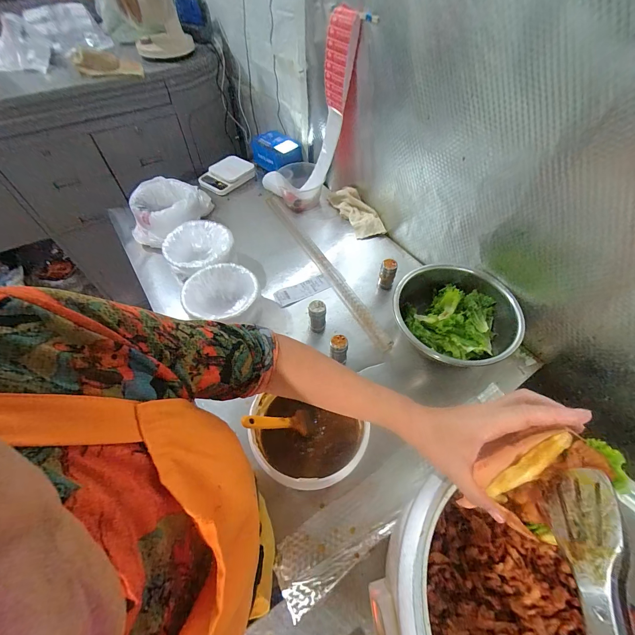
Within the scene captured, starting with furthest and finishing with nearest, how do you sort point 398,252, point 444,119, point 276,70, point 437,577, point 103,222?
1. point 103,222
2. point 276,70
3. point 398,252
4. point 444,119
5. point 437,577

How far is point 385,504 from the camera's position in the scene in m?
0.548

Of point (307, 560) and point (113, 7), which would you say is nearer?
point (307, 560)

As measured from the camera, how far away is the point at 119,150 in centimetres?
128.3

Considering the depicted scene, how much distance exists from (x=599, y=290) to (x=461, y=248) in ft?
0.957

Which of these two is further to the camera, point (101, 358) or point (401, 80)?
point (401, 80)

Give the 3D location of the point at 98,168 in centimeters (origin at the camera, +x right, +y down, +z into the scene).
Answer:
(-94.3, -64.0, 131.0)

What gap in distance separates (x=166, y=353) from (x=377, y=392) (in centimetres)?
22.8

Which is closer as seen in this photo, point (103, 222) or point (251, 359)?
point (251, 359)

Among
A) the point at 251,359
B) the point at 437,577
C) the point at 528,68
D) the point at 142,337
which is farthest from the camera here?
the point at 528,68

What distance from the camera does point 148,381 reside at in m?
0.237

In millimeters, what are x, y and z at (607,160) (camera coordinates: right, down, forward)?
(450, -243, 471)

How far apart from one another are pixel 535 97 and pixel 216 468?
712mm

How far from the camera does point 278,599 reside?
0.480 metres

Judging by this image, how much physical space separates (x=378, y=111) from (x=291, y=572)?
1059 mm

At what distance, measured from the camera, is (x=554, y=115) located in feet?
1.618

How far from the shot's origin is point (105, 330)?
0.718 ft

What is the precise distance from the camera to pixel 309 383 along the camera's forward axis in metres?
0.378

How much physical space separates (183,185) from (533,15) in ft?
3.083

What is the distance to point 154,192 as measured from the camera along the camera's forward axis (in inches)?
39.20

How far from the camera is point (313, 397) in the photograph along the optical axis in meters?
0.383

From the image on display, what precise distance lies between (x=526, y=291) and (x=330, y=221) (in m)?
0.603

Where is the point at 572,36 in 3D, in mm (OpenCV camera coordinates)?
(359, -395, 428)
